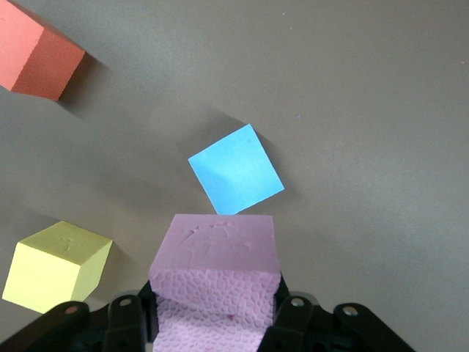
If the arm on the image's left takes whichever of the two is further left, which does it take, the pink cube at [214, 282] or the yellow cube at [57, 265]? the yellow cube
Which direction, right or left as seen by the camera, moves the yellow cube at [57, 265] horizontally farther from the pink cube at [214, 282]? left
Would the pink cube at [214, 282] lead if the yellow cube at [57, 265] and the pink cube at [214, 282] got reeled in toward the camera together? yes
